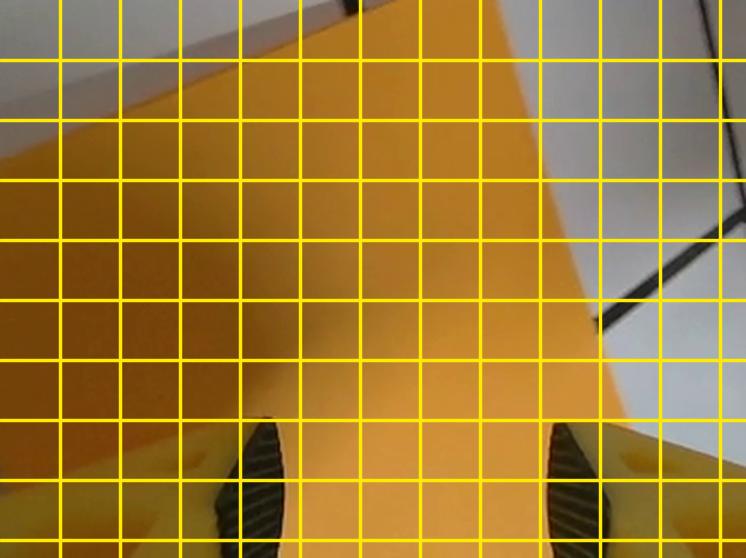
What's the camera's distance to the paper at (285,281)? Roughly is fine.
112 millimetres
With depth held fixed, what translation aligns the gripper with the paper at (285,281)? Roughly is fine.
Left by 18 millimetres, then up by 8 millimetres
